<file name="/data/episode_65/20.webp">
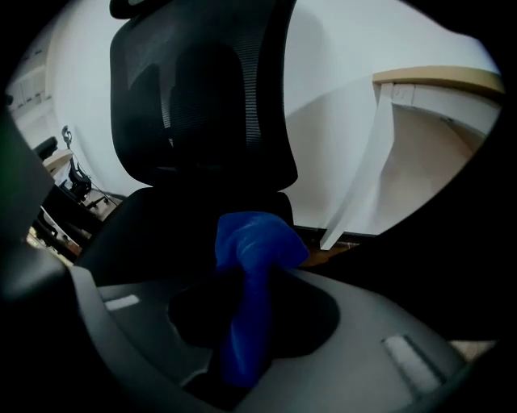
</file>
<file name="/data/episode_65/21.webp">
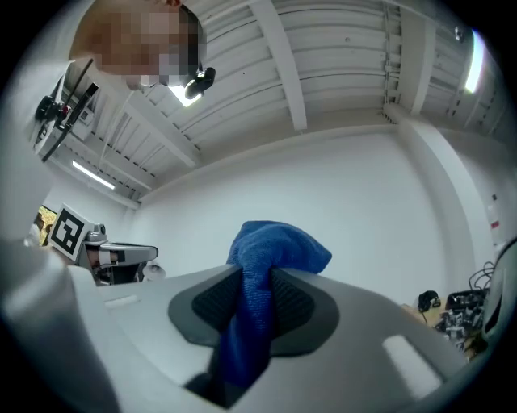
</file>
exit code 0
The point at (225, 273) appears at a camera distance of 8.0cm.
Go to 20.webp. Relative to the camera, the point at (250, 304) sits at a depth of 8.4cm.
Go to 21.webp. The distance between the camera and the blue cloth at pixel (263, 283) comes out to 9.3cm.
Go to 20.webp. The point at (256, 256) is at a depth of 9.5cm.
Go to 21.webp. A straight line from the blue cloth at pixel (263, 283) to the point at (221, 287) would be 3.9cm long.
